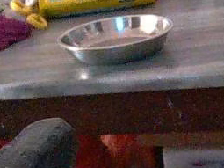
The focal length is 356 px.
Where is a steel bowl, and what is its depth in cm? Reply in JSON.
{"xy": [115, 37], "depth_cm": 52.0}
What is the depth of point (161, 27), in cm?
49.1
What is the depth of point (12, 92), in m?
0.425
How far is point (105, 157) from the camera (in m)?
0.813
